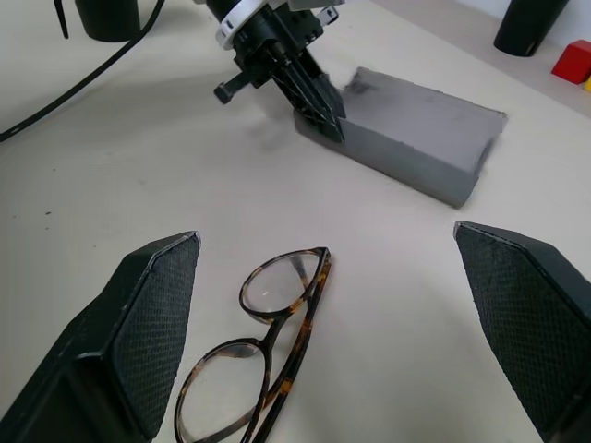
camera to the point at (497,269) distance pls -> 8.2 cm
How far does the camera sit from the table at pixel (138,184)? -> 26.4 cm
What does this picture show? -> A pair of glasses lies on a white surface between two black gripper fingers, while another robot gripper touches a grey box-like object in the background.
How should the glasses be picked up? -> Grip them gently by the frame and avoid pressing on or scratching the lenses.
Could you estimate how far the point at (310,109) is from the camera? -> 28.6 cm
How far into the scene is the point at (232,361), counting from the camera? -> 18.5 cm
